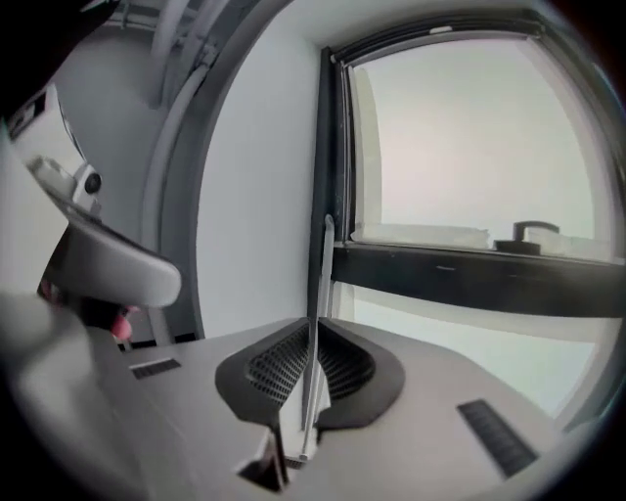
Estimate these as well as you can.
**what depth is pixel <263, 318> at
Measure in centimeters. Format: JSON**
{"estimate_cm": 28.9}

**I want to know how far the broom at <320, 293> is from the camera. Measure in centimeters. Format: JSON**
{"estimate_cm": 35.9}

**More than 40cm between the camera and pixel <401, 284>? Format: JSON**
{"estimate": false}

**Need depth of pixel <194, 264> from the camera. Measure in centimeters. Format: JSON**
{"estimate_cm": 18.9}

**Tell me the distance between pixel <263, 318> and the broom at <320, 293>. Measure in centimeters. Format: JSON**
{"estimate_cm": 14.7}

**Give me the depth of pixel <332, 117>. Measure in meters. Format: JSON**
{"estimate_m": 0.338}

